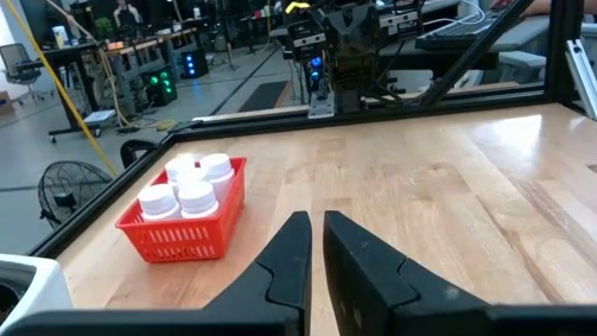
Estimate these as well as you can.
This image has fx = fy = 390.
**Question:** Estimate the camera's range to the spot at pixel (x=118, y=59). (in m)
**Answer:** 3.623 m, roughly.

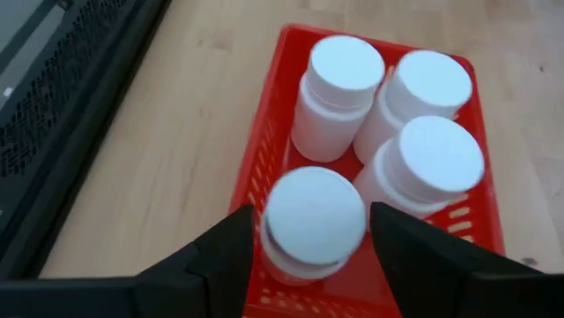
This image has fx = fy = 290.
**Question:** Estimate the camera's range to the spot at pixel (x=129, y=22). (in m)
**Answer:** 0.215 m, roughly.

